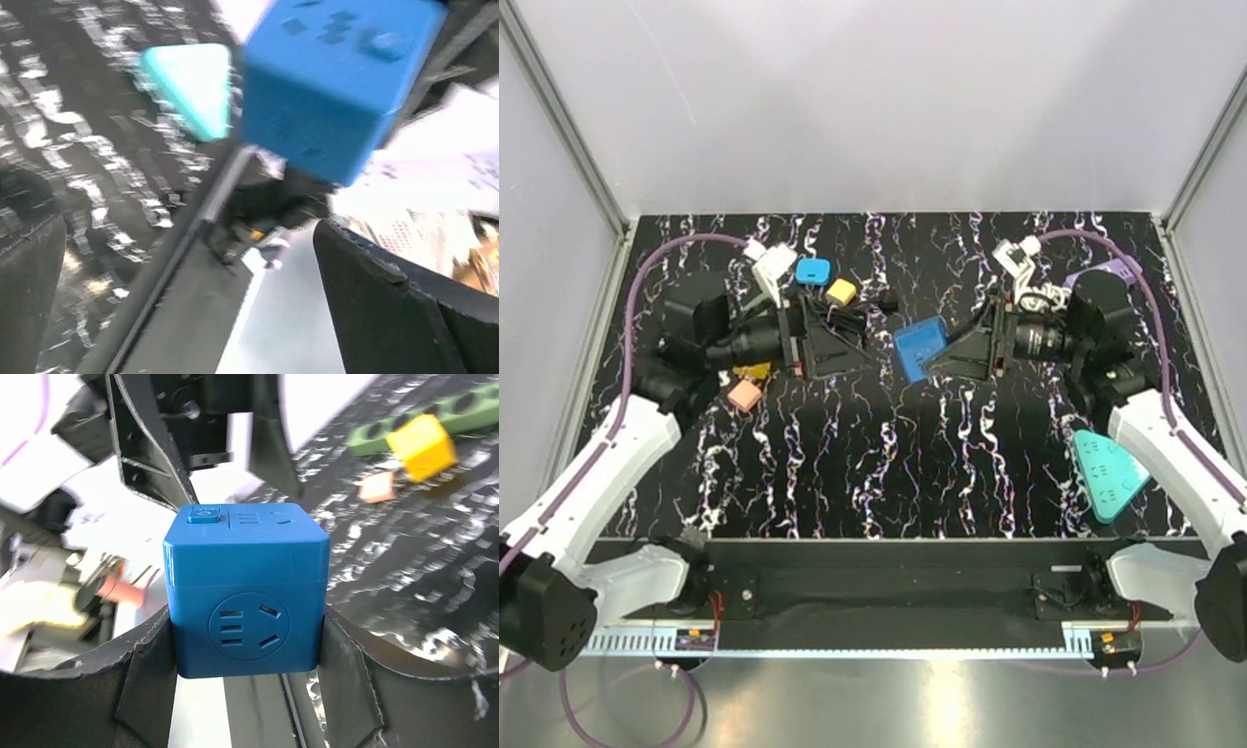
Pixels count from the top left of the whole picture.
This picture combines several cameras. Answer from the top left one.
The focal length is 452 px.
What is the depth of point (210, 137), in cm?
61.0
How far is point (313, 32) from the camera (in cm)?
16.5
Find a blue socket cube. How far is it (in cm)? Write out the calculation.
Position in the image: (338, 72)
Edges: (253, 31), (403, 103)
Size in the image = sqrt((403 - 253)**2 + (103 - 31)**2) = 166 px
Real size ~ 5.9 cm
Depth = focal length * real size / size in the image = 452 * 5.9 / 166 = 16.1 cm
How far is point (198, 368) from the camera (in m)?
0.514
